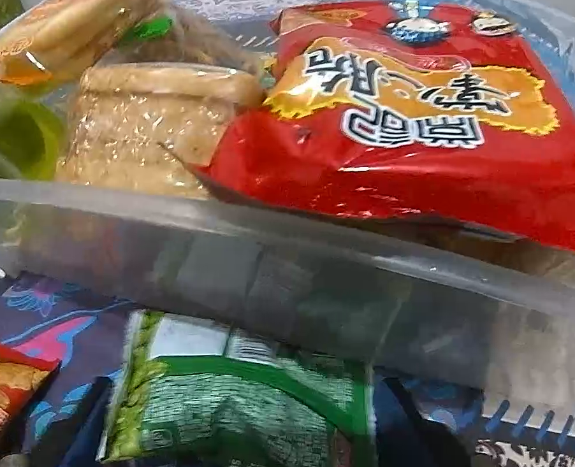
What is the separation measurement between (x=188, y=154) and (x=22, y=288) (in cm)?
11.6

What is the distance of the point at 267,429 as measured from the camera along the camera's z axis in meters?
0.095

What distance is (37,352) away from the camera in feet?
0.386

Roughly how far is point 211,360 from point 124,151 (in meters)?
0.062

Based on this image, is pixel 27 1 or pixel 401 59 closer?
pixel 401 59

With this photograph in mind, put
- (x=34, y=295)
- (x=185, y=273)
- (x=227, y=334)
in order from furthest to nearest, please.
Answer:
(x=34, y=295)
(x=227, y=334)
(x=185, y=273)

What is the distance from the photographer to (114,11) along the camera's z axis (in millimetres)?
100

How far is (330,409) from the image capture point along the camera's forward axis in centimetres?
10.4

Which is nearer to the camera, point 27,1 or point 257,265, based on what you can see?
point 257,265

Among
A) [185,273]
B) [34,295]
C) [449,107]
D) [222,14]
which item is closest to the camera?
[449,107]

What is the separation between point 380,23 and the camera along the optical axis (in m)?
0.102

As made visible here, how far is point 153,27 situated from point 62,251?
0.079 m

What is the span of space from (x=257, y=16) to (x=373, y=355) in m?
0.255

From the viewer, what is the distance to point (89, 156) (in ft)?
0.284

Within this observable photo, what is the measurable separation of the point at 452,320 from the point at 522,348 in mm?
26

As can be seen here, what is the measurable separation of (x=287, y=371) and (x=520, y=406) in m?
0.080

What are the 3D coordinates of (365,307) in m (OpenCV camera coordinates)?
(0.017, 0.015, 0.082)

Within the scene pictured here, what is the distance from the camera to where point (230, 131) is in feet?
0.237

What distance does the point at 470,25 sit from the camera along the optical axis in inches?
3.71

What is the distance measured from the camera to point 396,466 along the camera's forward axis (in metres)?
0.086

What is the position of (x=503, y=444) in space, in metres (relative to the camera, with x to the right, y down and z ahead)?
(0.070, 0.062, 0.096)

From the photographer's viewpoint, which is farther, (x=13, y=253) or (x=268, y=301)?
(x=13, y=253)

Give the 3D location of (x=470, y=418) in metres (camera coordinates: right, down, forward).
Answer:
(0.058, 0.055, 0.103)
